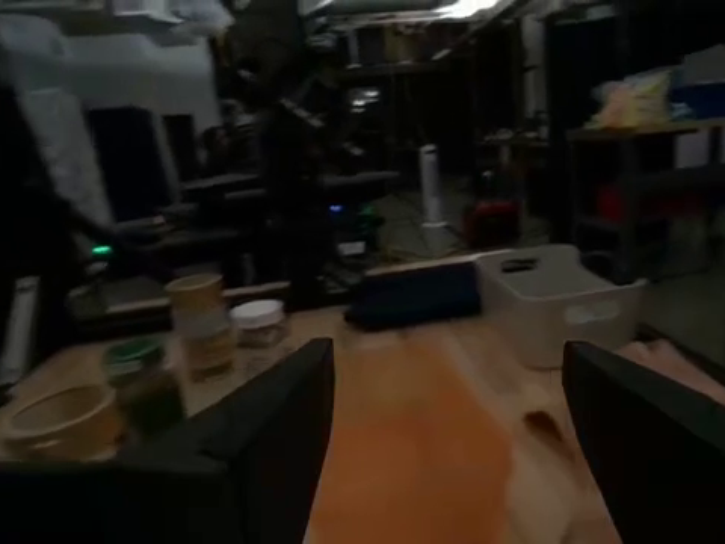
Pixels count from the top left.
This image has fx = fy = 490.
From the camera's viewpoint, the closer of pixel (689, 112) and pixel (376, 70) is pixel (689, 112).
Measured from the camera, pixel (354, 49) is 526 centimeters away.
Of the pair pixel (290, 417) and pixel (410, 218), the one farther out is pixel (410, 218).
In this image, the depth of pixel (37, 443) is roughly 29 centimeters.
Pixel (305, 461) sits 9 centimeters from the camera.
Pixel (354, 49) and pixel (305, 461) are 571 centimeters apart.
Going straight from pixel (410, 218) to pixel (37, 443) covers 514 centimeters.
